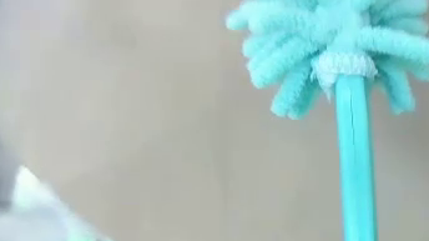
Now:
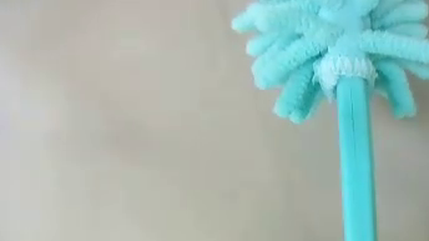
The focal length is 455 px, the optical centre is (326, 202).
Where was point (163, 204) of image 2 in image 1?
[134, 83]
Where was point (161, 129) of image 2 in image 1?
[155, 29]
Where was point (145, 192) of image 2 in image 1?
[124, 71]
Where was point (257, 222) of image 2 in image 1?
[195, 117]
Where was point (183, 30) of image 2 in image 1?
out of view
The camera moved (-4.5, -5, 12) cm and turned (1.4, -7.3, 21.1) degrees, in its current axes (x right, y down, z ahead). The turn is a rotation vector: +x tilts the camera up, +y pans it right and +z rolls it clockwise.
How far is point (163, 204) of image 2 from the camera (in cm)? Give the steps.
In image 1: (134, 83)
Lens distortion: too large to triangulate
Depth: about 39.9 cm
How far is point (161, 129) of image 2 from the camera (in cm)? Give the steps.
In image 1: (155, 29)
Lens distortion: too large to triangulate
Depth: about 38.7 cm
